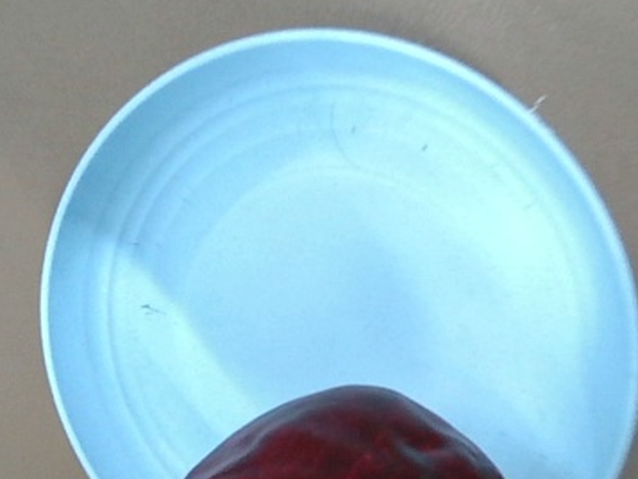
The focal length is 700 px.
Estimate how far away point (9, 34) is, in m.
0.252
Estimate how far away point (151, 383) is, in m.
0.258
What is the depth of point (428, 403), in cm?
23.8
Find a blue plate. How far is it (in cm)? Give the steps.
Location: (320, 208)
Opposite edges: (46, 257), (637, 302)
Apparent size = sqrt((637 - 46)**2 + (302 - 257)**2) = 593 px
Real size ~ 19.1 cm
Depth = focal length * real size / apparent size = 700 * 19.1 / 593 = 22.5 cm
